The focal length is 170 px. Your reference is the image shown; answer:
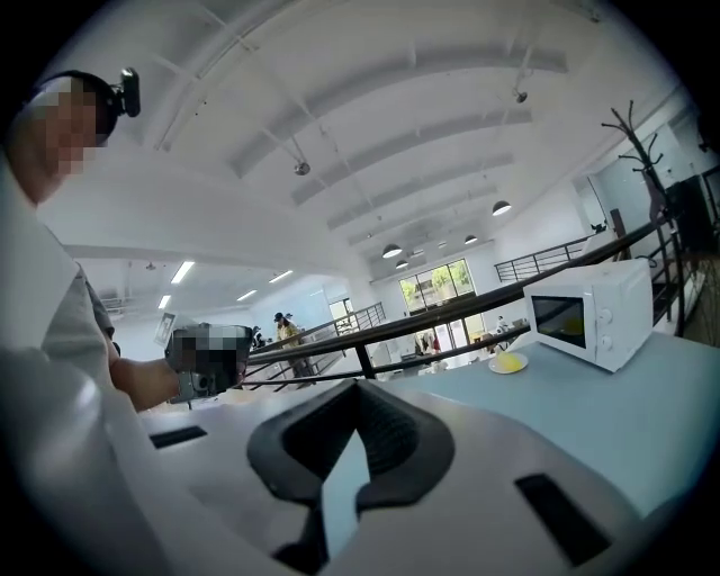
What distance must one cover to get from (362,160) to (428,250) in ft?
14.907

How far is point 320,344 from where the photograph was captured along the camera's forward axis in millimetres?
990

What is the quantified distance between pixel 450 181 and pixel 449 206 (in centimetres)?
119.6

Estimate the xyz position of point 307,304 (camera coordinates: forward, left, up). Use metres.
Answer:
(5.772, 1.838, -0.392)

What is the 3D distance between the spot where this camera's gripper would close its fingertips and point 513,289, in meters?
0.896

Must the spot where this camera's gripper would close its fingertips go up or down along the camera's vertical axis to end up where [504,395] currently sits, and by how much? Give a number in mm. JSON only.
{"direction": "down", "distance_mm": 255}

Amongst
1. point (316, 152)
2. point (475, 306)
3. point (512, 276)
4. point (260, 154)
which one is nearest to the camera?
point (475, 306)

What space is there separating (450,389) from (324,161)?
3.475 metres

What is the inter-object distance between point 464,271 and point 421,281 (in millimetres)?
1876

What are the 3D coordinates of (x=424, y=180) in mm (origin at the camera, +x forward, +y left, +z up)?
(3769, -1650, 2900)

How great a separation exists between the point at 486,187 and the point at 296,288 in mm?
7417

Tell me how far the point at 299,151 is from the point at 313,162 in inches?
34.08

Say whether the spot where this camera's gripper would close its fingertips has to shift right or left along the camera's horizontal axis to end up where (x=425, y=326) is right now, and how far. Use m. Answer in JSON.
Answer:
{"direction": "right", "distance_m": 0.323}

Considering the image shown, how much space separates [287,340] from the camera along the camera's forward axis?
2.331 metres

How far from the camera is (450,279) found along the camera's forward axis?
6585 millimetres

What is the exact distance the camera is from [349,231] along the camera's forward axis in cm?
522.8

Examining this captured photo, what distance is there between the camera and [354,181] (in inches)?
128.67

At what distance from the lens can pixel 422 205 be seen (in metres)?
4.810

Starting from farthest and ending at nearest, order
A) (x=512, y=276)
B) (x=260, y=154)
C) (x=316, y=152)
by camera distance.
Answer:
(x=512, y=276) > (x=316, y=152) > (x=260, y=154)

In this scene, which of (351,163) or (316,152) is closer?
(316,152)

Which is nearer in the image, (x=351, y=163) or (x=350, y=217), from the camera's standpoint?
(x=351, y=163)

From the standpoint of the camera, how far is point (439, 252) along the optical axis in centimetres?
626.8

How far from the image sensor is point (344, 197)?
3.713 m

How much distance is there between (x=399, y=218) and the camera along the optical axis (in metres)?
5.287

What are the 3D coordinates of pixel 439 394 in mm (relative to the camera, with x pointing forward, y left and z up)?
(542, -290, -373)

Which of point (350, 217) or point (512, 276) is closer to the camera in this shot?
point (350, 217)

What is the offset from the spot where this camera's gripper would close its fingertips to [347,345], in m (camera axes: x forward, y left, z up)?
(0.822, 0.068, -0.243)
